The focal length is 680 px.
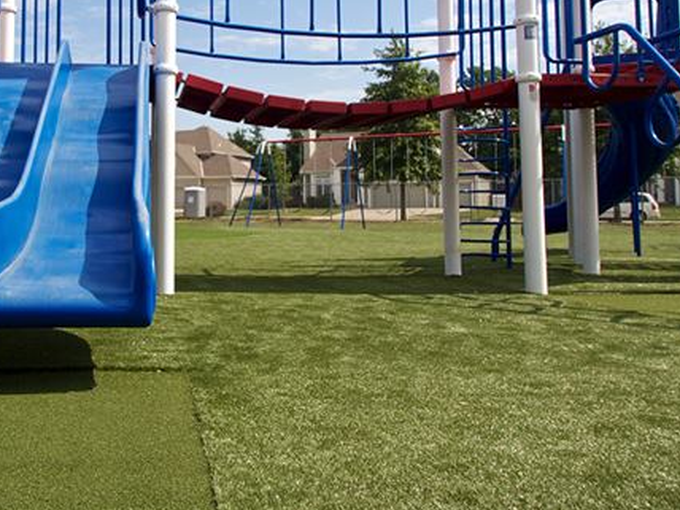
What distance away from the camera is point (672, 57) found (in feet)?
27.0

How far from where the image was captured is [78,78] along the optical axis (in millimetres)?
5551

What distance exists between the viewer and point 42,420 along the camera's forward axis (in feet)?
7.93

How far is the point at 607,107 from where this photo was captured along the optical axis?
882cm

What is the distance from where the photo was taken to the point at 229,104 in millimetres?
6969

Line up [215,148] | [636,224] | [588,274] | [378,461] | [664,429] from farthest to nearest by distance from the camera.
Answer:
[215,148] > [636,224] > [588,274] > [664,429] > [378,461]

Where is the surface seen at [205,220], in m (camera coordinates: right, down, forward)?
(-6.51, -1.67, 32.03)

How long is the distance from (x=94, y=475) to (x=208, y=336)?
86.6 inches

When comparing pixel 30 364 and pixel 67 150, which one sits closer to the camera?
pixel 30 364

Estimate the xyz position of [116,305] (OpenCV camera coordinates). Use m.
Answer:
(-0.97, 0.22, 2.83)

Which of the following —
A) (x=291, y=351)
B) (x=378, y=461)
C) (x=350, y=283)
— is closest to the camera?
(x=378, y=461)

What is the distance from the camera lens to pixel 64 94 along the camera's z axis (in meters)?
5.22

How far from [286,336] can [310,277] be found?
349 cm

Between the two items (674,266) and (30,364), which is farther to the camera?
(674,266)

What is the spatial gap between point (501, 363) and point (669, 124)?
223 inches

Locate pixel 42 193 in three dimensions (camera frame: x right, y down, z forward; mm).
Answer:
(-1883, -388, 4027)

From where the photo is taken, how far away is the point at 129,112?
5.10m

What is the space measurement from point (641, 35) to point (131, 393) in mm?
5677

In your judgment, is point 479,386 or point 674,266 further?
point 674,266

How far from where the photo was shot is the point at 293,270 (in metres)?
8.42

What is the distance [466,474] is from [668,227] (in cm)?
2290

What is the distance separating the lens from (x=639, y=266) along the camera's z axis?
9790mm

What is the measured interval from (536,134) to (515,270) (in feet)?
8.73
